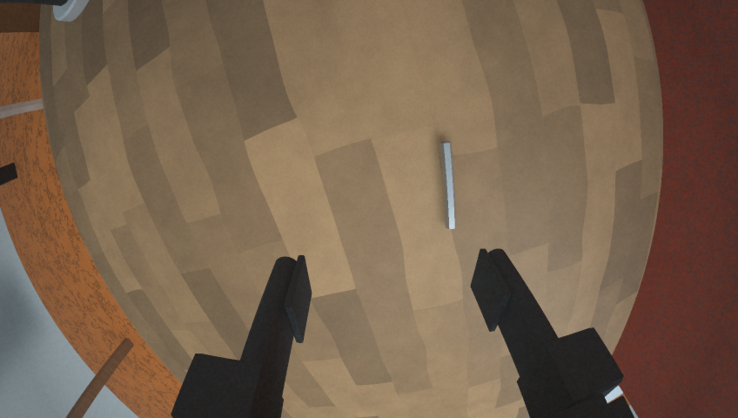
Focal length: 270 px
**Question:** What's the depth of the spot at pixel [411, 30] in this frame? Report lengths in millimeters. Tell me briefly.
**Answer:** From the viewpoint of this photo, the spot at pixel [411, 30] is 148 mm away.

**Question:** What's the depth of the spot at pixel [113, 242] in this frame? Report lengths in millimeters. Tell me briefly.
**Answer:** From the viewpoint of this photo, the spot at pixel [113, 242] is 213 mm away.

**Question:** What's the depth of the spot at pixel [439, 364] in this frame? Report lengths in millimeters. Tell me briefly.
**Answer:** From the viewpoint of this photo, the spot at pixel [439, 364] is 255 mm away.

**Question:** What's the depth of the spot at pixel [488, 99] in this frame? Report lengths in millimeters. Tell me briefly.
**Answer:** From the viewpoint of this photo, the spot at pixel [488, 99] is 163 mm away.

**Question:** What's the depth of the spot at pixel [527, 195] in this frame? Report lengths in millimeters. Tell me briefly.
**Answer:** From the viewpoint of this photo, the spot at pixel [527, 195] is 186 mm away.

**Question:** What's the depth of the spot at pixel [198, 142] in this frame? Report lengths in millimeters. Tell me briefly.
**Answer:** From the viewpoint of this photo, the spot at pixel [198, 142] is 176 mm away.

